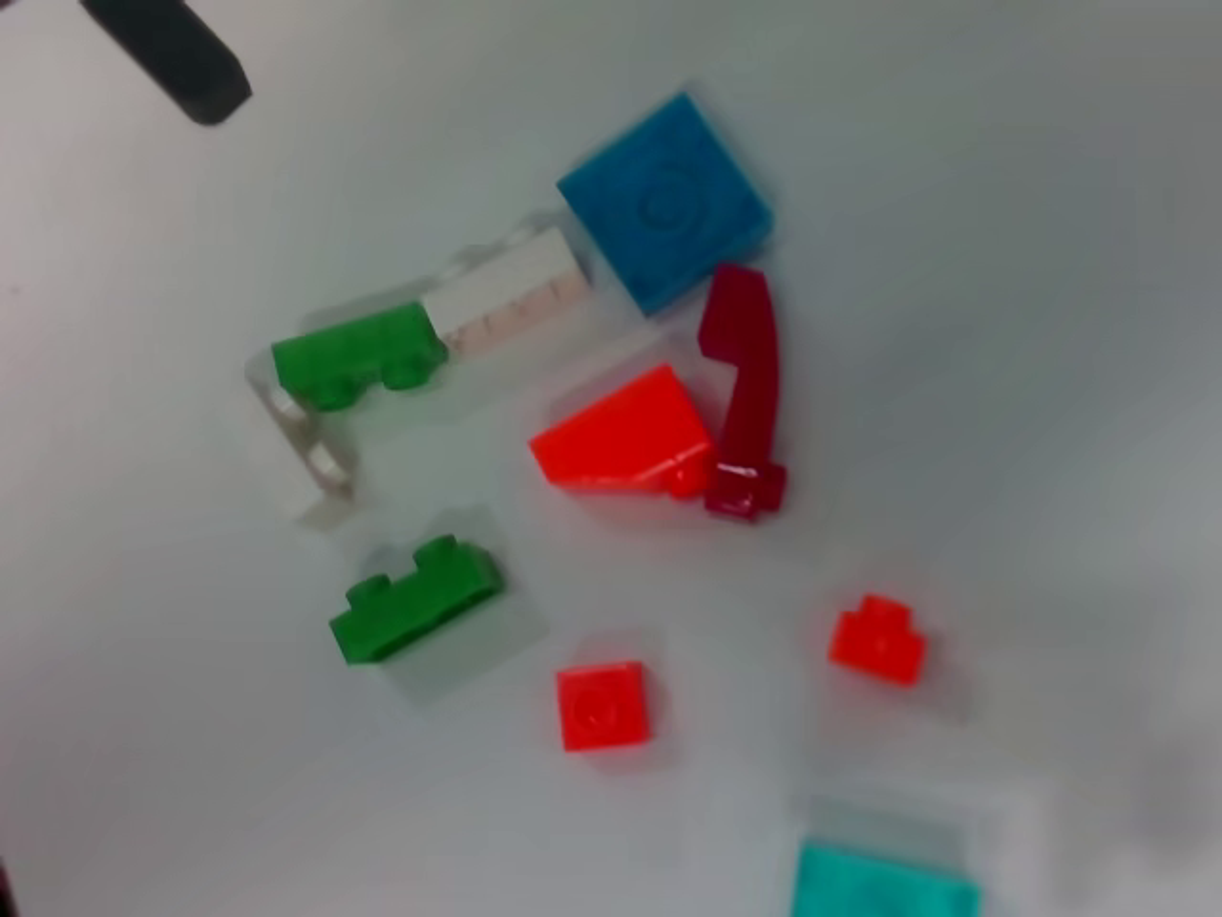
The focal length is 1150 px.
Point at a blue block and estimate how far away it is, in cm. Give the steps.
Location: (663, 199)
Edge pixels: (618, 137), (711, 268)
Apparent size = √((711 - 618)² + (268 - 137)²) = 161 px
Actual size ≈ 3.3 cm
Depth = focal length × actual size / apparent size = 1150 × 3.3 / 161 = 23.6 cm
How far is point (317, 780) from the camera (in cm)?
23.4
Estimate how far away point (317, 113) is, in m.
0.257
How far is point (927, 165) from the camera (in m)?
0.235
